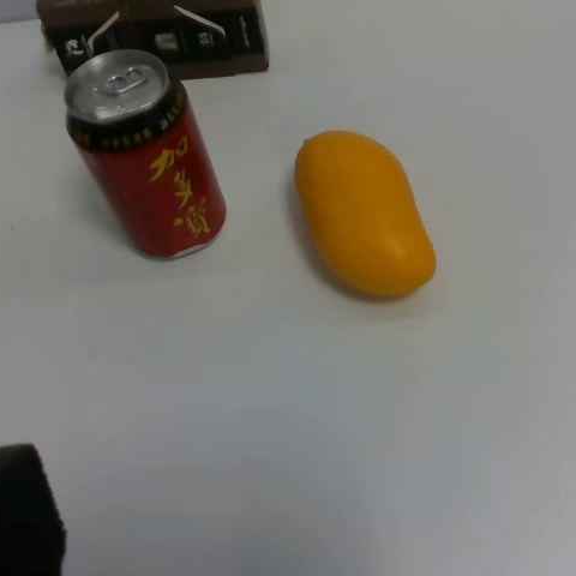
What is the depth value of the mango near (365, 213)? In centimetres, please. -> Around 40.0 cm.
distance from camera to the red can near (147, 151)? In centimetres, please. -> Around 38.0 cm.
length the red can near (147, 151) please
In centimetres, please. -> Around 11.9 cm.
Looking at the mango near (365, 213), how wide is it? In centimetres, please. -> Around 6.2 cm.
